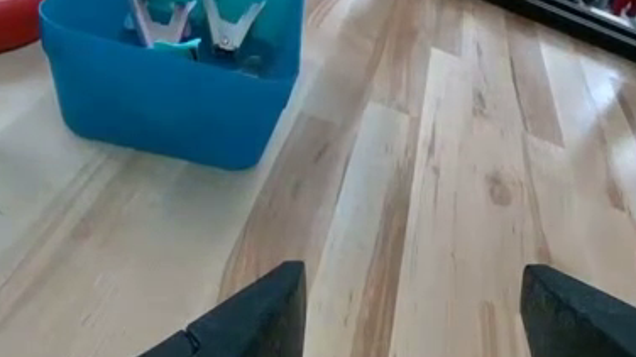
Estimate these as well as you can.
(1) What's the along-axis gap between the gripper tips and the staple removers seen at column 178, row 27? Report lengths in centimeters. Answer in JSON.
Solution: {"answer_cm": 29.9}
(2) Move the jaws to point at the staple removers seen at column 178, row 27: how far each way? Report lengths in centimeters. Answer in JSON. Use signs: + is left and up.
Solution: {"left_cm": 14.2, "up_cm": 4.1}
